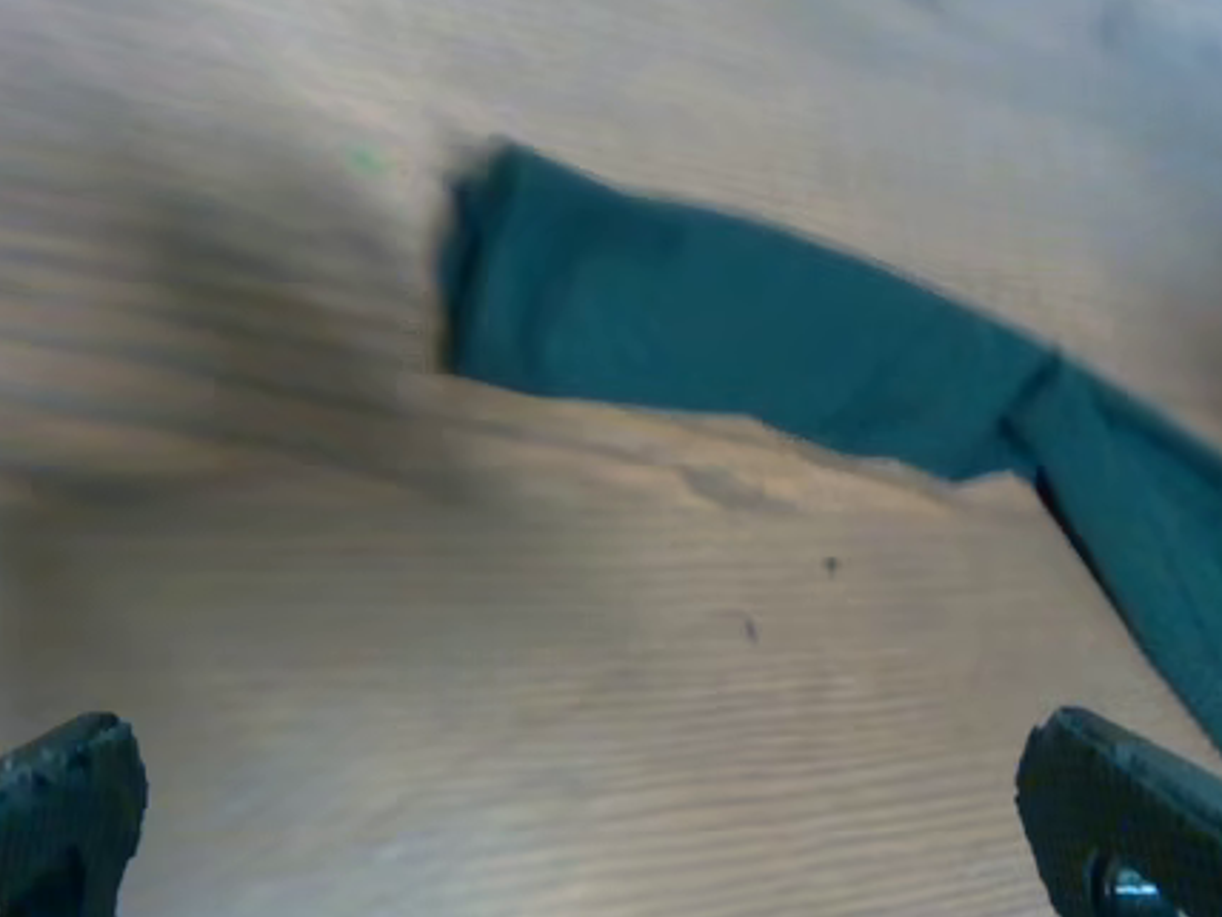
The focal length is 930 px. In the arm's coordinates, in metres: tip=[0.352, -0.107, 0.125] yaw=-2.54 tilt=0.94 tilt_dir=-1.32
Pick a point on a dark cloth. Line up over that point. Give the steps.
Dark cloth: pixel (640, 301)
Where the gripper would land: (327, 793)
Gap right in the picture ≈ 0.077 m
Gap up in the picture ≈ 0.142 m
Picture right, in the arm's axes = (cos(yaw), sin(yaw)) = (cos(-2.54), sin(-2.54)) = (-0.824, -0.566)
Picture up, in the arm's axes = (-sin(yaw), cos(yaw)) = (0.566, -0.824)
Move = gap right × picture right + gap up × picture up = 0.077 × (-0.824, -0.566) + 0.142 × (0.566, -0.824) = (0.017, -0.161) m
Target = tip + move = (0.352, -0.107) + (0.017, -0.161) = (0.369, -0.268) m
Distance to move = √(0.017² + (-0.161)²) = 0.162 m
Lined up already (within 0.02 m)? 0.162 ≥ 0.02, so no
